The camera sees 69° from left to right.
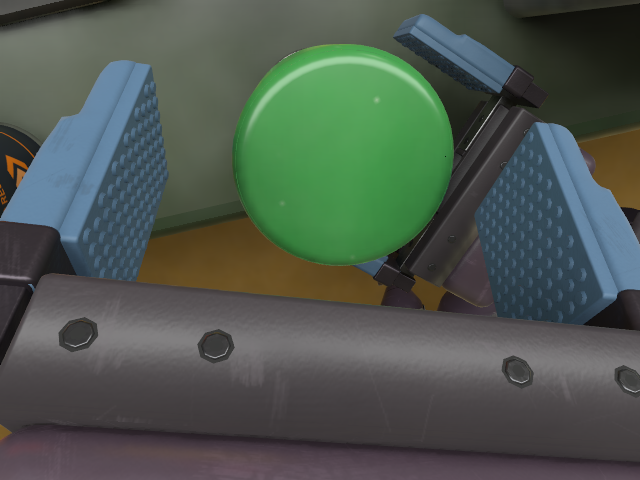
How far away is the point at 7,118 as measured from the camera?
28.4cm

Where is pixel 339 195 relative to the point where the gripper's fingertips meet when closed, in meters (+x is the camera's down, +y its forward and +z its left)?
(0.012, 0.004, -0.001)

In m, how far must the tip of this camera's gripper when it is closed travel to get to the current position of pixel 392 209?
0.024

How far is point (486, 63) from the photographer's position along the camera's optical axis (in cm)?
21.3

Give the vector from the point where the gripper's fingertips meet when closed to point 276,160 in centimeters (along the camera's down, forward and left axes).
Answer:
(0.3, -0.1, 1.7)

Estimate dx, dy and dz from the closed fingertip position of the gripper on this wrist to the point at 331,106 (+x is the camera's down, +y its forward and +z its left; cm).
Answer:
(-1.1, -0.5, 0.2)

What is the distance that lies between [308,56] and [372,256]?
6.0 centimetres

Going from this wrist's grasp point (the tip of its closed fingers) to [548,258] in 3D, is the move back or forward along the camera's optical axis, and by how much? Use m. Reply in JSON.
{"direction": "back", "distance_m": 0.023}

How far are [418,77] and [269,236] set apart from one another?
6.1cm

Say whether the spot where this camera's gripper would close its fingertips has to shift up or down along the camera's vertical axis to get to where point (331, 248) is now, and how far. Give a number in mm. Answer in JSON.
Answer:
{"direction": "down", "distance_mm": 27}

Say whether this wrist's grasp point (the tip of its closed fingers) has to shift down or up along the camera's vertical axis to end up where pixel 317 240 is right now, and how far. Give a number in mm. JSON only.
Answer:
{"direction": "down", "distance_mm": 25}

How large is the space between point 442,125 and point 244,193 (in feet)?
0.191

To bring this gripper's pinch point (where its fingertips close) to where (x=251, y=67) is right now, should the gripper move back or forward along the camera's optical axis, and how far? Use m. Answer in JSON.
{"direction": "forward", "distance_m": 0.153}

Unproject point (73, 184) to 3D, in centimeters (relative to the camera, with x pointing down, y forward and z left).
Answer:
(-1.0, 8.3, 4.4)

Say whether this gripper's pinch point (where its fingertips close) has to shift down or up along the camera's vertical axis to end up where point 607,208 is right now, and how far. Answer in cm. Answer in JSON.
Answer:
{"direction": "down", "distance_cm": 1.8}

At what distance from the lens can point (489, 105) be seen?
0.248 metres

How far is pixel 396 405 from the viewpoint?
0.203 feet

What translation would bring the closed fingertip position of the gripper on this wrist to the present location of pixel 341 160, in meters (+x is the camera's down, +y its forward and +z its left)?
(0.003, 0.000, -0.001)

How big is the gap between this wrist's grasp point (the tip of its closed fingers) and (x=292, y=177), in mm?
15

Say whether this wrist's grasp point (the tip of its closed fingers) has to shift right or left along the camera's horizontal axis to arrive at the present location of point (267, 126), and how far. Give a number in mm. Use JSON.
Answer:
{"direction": "left", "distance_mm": 19}
